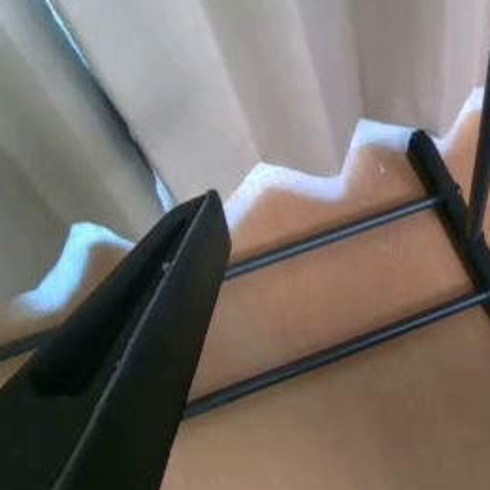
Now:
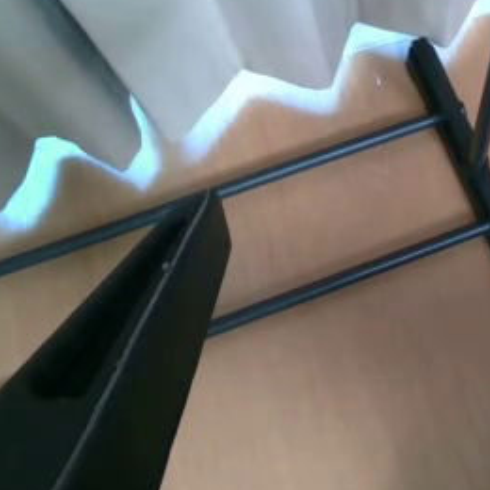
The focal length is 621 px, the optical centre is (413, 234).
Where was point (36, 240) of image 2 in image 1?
[65, 316]
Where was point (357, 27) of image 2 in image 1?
[362, 122]
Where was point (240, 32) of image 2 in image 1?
[258, 127]
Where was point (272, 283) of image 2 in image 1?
[283, 353]
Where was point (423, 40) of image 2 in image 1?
[421, 132]
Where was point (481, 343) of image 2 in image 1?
[482, 406]
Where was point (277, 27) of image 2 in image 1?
[292, 120]
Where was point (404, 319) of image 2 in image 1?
[408, 384]
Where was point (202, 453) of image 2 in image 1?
out of view
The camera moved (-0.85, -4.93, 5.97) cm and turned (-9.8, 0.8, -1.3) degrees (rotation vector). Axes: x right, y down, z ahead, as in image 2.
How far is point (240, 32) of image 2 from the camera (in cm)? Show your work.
In image 1: (258, 127)
Lens distortion: small
With the camera's turn undone = (258, 127) rotated by (9.8, -0.8, 1.3) degrees = (245, 9)
Disparity in y = 9 − 32 = -23 px
Pixels from centre = 9 − 234 = -225 px
Depth = (focal length × move down − pixels from centre × move ahead) / disparity = (621 × (-4.93) − (-225) × 5.97) / (-23) = (-3061.53 − (-1343.25)) / (-23) = -1718.28 / (-23) = 74.7 cm
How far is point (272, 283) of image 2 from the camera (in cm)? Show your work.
In image 1: (283, 353)
Lens distortion: small
With the camera's turn undone = (283, 353) rotated by (9.8, -0.8, 1.3) degrees = (275, 243)
Disparity in y = 243 − 283 = -40 px
Pixels from centre = 243 − 234 = 9 px
Depth = (focal length × move down − pixels from centre × move ahead) / disparity = (621 × (-4.93) − 9 × 5.97) / (-40) = (-3061.53 − 53.73) / (-40) = -3115.26 / (-40) = 77.9 cm
